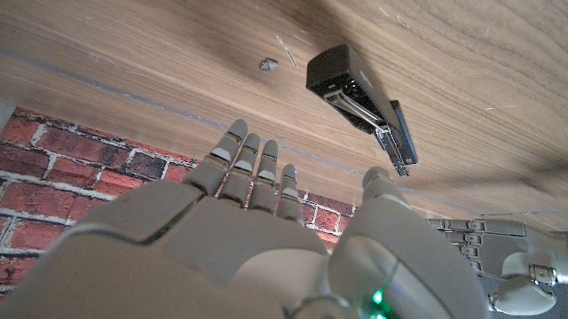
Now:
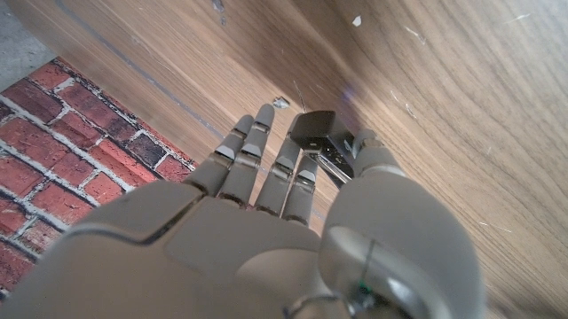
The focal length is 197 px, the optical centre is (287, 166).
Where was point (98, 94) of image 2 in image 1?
[76, 130]
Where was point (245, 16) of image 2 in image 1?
out of view
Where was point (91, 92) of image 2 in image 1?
[68, 131]
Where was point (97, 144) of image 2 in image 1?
[98, 179]
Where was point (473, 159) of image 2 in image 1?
[472, 48]
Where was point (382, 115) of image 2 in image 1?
[375, 37]
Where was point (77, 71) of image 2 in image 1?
[44, 115]
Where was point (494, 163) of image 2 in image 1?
[494, 44]
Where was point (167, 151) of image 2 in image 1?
[167, 160]
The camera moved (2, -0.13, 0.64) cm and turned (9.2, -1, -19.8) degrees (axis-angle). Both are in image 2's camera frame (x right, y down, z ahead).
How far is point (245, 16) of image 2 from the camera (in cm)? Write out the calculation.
Same point in image 1: out of view, so can't triangulate
Depth ~ 16.7 cm
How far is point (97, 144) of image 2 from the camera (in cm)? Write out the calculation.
Same point in image 1: (98, 179)
Lens distortion: small
With the camera's turn undone = (98, 179) rotated by (-9.2, 1, 19.8) degrees = (106, 146)
Parallax in x = 106 - 97 = 9 px, too small to triangulate
Depth ~ 50.4 cm
